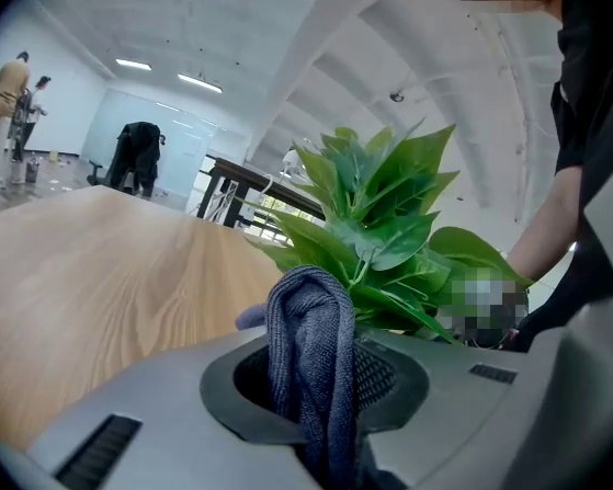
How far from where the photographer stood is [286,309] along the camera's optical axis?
90 millimetres

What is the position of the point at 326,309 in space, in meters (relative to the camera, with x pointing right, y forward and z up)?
(0.011, 0.088, -0.036)

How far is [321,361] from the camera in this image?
0.080 metres

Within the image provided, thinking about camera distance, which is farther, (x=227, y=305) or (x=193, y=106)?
(x=193, y=106)

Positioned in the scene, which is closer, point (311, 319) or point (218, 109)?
point (311, 319)

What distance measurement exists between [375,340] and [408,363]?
0.077 ft

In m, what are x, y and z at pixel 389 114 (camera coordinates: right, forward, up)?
(1.681, 2.636, 2.667)

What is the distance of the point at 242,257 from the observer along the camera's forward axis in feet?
1.455

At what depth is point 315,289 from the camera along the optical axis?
9.2cm

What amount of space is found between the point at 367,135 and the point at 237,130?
3536 mm

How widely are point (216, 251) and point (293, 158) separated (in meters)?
0.689

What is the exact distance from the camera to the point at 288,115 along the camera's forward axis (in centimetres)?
388.5

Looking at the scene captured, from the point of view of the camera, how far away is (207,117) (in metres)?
3.442

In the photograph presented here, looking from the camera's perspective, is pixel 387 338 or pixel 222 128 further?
pixel 222 128

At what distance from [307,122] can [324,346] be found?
5.121 m

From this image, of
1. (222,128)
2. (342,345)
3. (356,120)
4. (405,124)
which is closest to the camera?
(342,345)

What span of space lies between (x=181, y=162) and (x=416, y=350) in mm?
5294

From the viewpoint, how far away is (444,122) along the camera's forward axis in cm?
202.5

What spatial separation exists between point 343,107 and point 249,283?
422.5cm

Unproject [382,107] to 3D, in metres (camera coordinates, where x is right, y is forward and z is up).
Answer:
(1.484, 2.553, 2.729)

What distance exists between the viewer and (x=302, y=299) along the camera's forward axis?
9.1cm

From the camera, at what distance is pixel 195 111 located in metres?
3.216

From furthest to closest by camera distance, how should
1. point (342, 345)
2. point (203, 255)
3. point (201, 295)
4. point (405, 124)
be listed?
point (405, 124) → point (203, 255) → point (201, 295) → point (342, 345)
